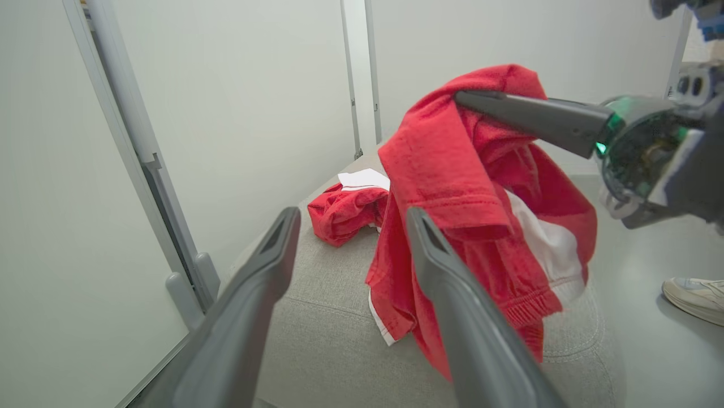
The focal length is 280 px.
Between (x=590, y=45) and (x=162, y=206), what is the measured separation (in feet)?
4.500

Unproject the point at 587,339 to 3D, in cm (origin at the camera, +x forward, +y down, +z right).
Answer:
(26.8, 14.5, 22.7)

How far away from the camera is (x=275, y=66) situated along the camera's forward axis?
0.895 metres

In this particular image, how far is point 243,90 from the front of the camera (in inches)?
30.55

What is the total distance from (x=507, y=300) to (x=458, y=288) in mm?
127

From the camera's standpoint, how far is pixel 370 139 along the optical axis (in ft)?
4.691

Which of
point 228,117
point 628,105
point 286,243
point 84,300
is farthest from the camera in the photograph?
point 228,117

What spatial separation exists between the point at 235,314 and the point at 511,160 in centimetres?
17.2

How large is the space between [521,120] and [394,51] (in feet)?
3.919

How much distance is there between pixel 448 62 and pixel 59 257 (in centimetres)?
127.5

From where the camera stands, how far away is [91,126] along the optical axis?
18.22 inches

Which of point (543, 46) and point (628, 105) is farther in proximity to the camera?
point (543, 46)

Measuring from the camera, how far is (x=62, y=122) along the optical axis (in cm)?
42.4

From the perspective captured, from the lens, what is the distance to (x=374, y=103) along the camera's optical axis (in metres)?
1.344

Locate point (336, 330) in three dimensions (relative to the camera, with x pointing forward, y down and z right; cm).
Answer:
(33.8, 16.6, -3.1)

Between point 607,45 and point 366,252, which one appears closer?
point 366,252

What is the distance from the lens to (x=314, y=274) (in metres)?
0.390

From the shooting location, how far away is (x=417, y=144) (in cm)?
16.9

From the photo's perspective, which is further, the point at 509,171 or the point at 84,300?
the point at 84,300

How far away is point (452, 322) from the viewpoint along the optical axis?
6.7cm

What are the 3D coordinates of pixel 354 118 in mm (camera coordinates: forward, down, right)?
(1501, -413, -40)

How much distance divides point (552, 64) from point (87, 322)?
1469 millimetres

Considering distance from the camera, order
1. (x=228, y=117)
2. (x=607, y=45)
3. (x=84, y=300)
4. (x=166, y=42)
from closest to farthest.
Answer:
(x=84, y=300) → (x=166, y=42) → (x=228, y=117) → (x=607, y=45)
